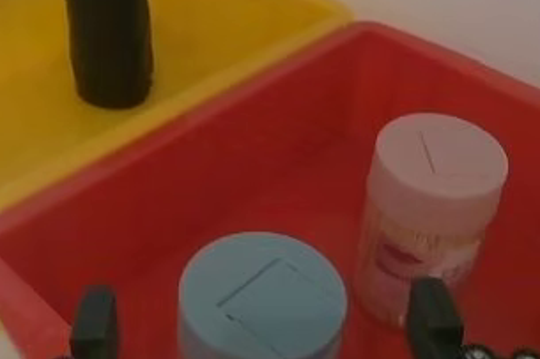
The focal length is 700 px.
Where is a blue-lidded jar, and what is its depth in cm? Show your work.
Location: (262, 305)
Endpoints: (179, 337), (340, 337)
Apparent size = 340 - 179 = 161 px
Actual size ~ 4.4 cm
Distance from the camera = focal length * actual size / apparent size = 700 * 4.4 / 161 = 19.1 cm
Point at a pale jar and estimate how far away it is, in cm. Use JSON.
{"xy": [427, 198], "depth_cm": 23.7}
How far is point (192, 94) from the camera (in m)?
0.304
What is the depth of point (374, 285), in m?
0.277
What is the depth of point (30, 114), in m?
0.404
